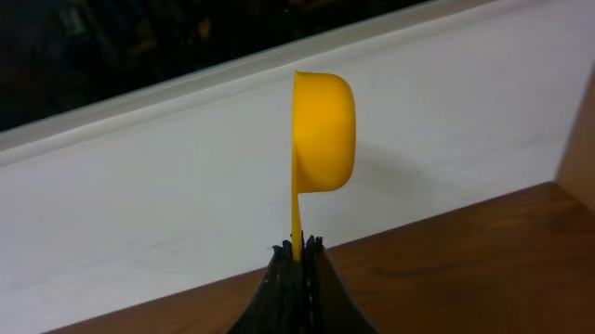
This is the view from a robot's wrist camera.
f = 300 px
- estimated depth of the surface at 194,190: 45.4 cm
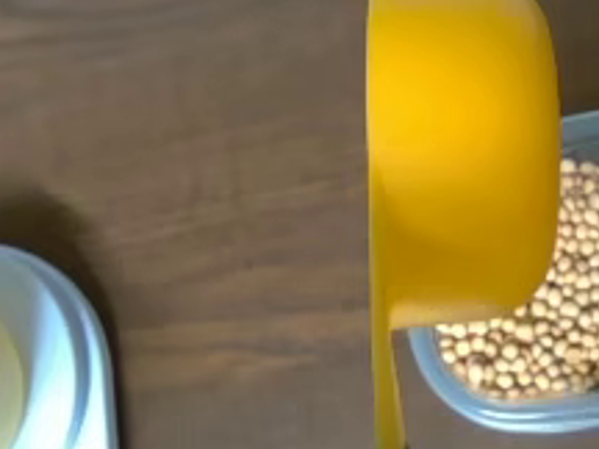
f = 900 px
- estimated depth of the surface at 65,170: 49.3 cm
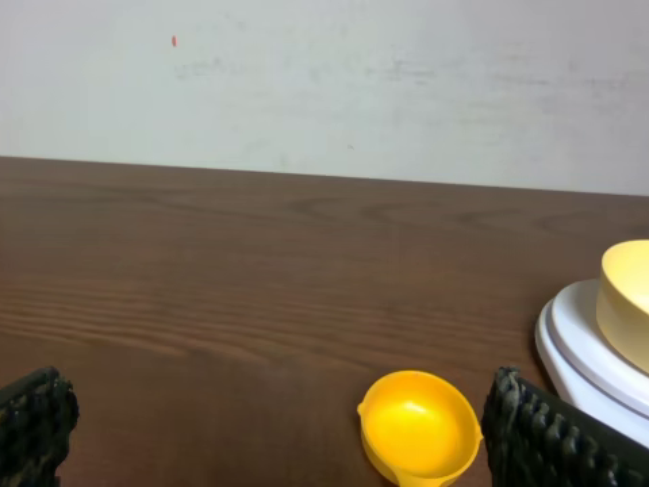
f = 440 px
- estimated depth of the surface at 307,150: 60.2 cm
